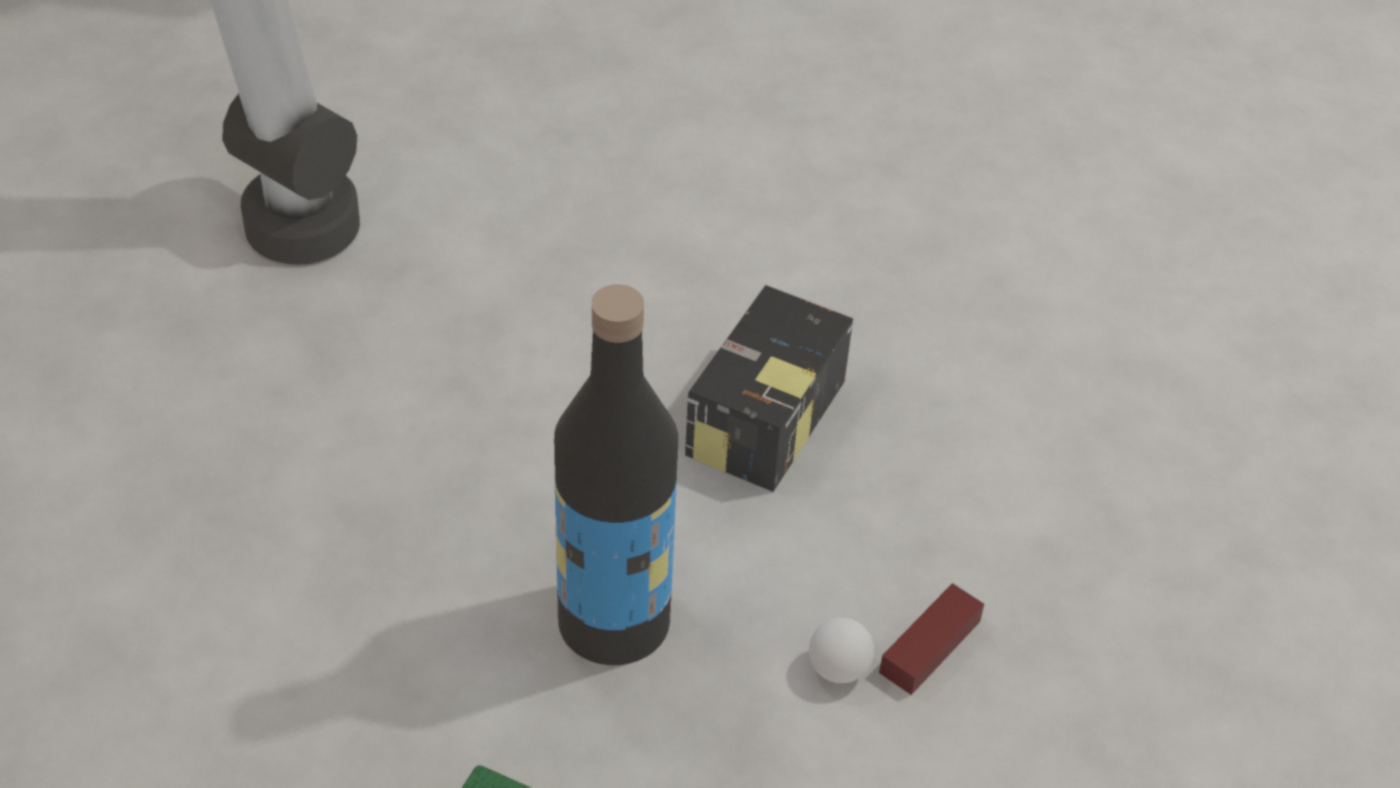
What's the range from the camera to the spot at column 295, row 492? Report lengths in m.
1.43 m
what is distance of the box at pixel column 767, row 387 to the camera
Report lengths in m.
1.42 m
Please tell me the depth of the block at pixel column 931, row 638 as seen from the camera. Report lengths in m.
1.34 m
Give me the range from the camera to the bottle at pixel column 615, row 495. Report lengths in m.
1.21 m
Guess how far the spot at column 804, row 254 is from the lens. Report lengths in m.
1.61 m
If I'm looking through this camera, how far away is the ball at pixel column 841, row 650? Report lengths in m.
1.31 m
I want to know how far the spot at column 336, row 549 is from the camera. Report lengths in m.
1.40 m
